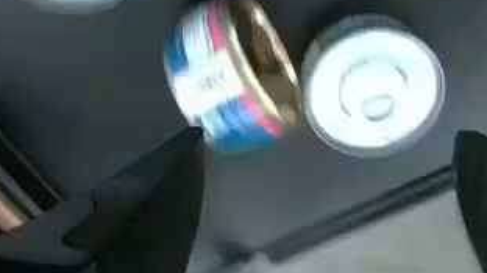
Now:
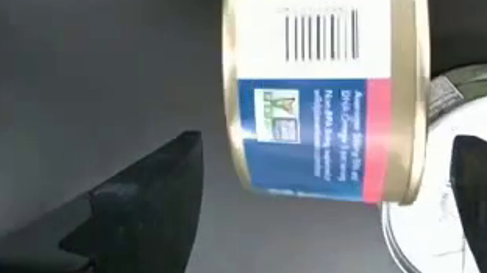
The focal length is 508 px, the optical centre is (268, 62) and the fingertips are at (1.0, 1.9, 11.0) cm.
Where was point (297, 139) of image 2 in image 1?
[228, 128]
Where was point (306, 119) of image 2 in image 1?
[226, 118]
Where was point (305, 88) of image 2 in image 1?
[217, 107]
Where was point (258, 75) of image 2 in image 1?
[197, 110]
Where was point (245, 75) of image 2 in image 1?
[192, 111]
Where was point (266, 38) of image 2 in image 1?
[191, 92]
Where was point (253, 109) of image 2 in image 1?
[202, 122]
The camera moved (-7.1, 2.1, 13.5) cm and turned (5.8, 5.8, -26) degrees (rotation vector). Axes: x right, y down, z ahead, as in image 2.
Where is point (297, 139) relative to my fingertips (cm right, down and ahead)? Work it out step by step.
In image 1: (228, 128)
Lens distortion: small
Corrected for the turn = (228, 128) rotated by (-5.8, -5.8, 26) degrees = (139, 144)
Parallax in x = 139 - 297 = -158 px
Pixels from centre = 139 - 268 = -129 px
Depth = (focal length * move right - pixels from centre * move ahead) / parallax = (508 * (-7.1) - (-129) * 13.5) / (-158) = (-3606.8 - (-1741.5)) / (-158) = -1865.3 / (-158) = 11.8 cm
Right of the camera = (x - centre x) * depth / focal length = (297 - 268) * 11.8 / 508 = 0.7 cm
Down from the camera = (y - centre y) * depth / focal length = (139 - 62) * 11.8 / 508 = 1.8 cm
From the fingertips = (right, down, depth) - fingertips = (0.7, 1.8, 11.8) - (1.0, 1.9, 11.0) = (-0.3, -0.1, 0.8) cm
Would closing now pinch that exact spot? maybe
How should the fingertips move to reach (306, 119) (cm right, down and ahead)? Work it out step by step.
In image 1: (226, 118)
Lens distortion: small
Corrected for the turn = (226, 118) rotated by (-5.8, -5.8, 26) degrees = (142, 134)
Parallax in x = 142 - 306 = -164 px
Pixels from centre = 142 - 268 = -126 px
Depth = (focal length * move right - pixels from centre * move ahead) / parallax = (508 * (-7.1) - (-126) * 13.5) / (-164) = (-3606.8 - (-1701)) / (-164) = -1905.8 / (-164) = 11.6 cm
Right of the camera = (x - centre x) * depth / focal length = (306 - 268) * 11.6 / 508 = 0.9 cm
Down from the camera = (y - centre y) * depth / focal length = (119 - 62) * 11.6 / 508 = 1.3 cm
From the fingertips = (right, down, depth) - fingertips = (0.9, 1.3, 11.6) - (1.0, 1.9, 11.0) = (-0.1, -0.6, 0.6) cm
Would closing now pinch that exact spot? maybe
